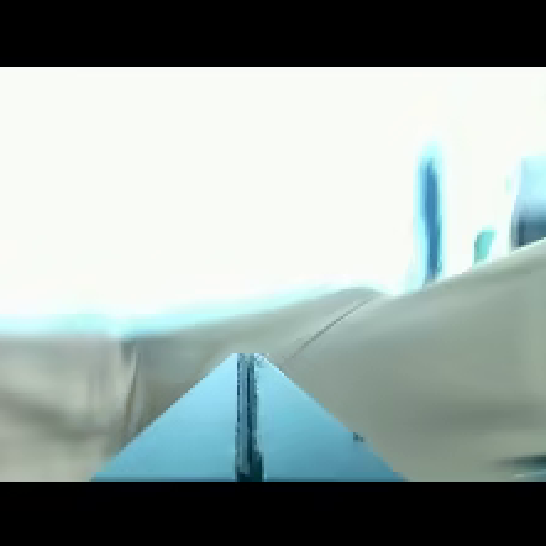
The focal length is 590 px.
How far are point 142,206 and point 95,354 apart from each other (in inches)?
4.46

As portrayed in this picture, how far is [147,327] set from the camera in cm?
44.3

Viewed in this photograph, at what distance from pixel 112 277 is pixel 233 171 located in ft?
0.609

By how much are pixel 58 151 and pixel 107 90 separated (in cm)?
6.3

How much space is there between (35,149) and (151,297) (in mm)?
146

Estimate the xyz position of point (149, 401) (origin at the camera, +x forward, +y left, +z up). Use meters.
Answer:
(0.441, 0.093, -0.097)

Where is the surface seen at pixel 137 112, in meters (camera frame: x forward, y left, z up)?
(0.422, 0.097, 0.115)

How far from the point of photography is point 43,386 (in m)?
0.357

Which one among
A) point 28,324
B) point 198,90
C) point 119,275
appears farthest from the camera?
point 198,90

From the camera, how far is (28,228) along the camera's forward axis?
342 millimetres

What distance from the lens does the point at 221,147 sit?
527mm

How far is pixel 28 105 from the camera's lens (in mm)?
337

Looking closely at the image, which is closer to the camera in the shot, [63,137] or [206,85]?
[63,137]

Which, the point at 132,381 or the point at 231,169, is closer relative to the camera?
the point at 132,381

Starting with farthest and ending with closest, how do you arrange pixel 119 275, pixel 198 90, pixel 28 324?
pixel 198 90
pixel 119 275
pixel 28 324

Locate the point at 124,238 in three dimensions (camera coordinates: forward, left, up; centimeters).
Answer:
(41.7, 10.5, 2.5)

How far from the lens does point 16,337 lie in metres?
0.339

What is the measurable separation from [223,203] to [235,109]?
0.088 meters

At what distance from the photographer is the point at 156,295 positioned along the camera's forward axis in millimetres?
454

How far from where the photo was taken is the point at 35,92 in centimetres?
34.1

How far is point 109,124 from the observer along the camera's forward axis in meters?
0.398

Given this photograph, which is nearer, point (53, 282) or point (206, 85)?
point (53, 282)
